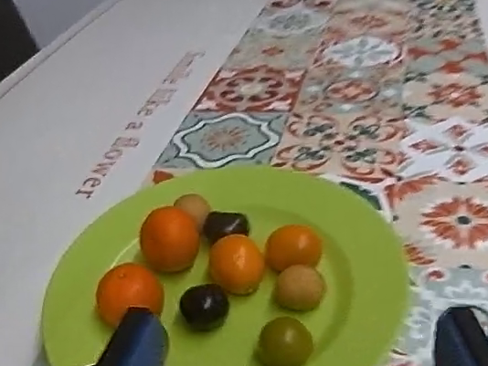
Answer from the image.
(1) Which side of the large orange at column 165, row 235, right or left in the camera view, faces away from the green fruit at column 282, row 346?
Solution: left
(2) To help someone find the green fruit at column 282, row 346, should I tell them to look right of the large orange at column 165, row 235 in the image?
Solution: yes
